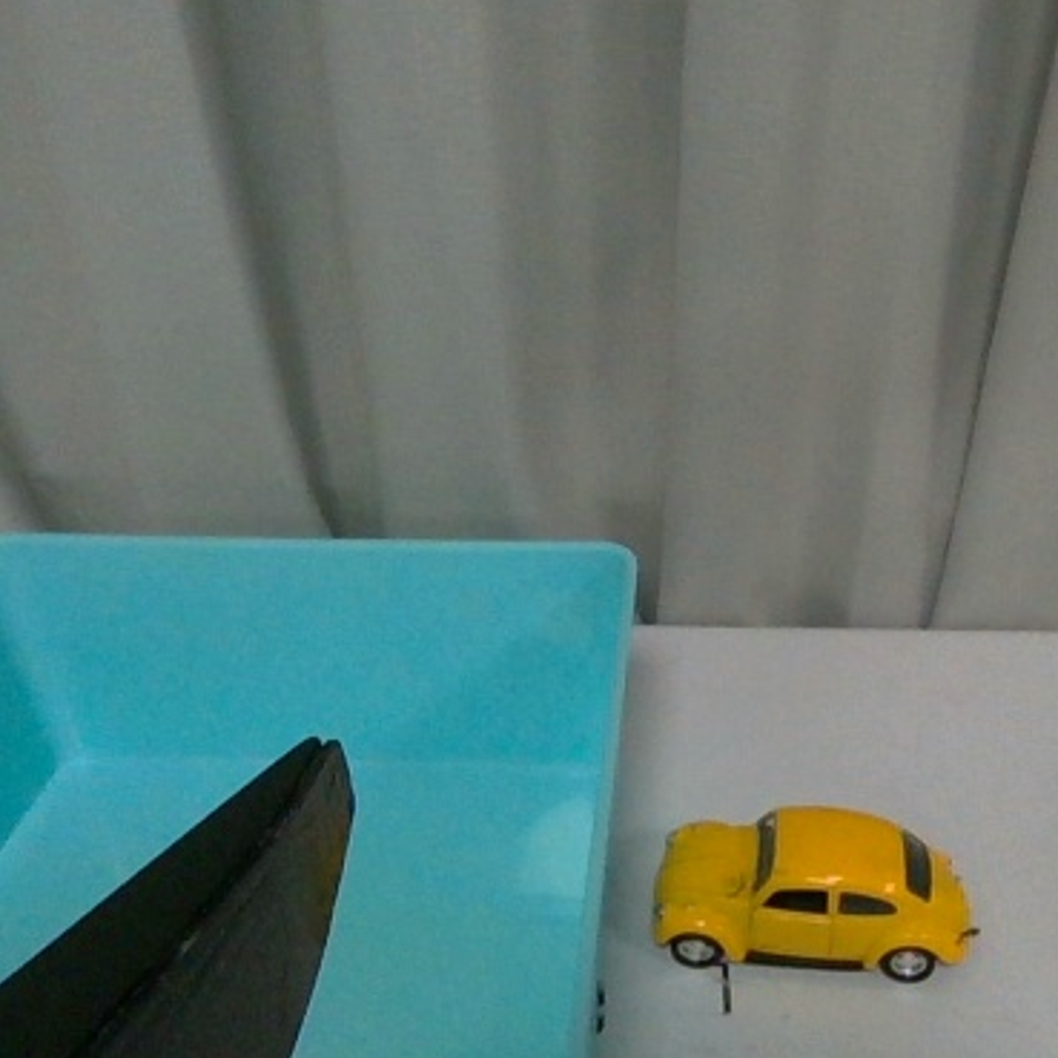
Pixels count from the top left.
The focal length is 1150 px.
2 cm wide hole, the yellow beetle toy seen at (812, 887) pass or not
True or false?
false
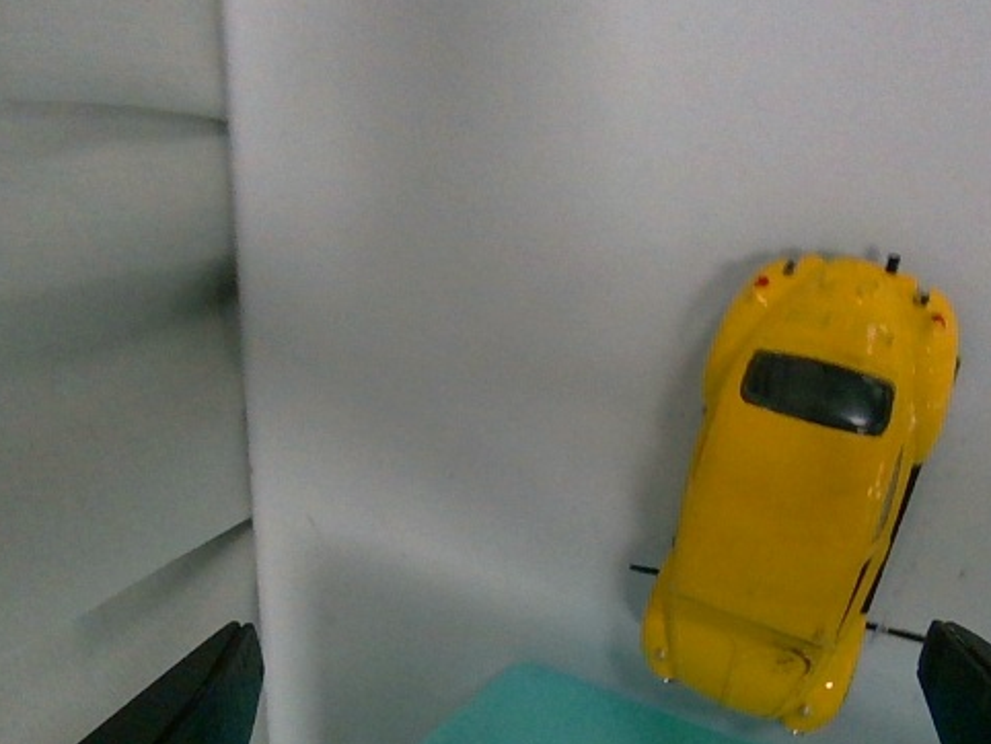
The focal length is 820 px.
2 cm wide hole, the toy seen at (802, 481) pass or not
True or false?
false
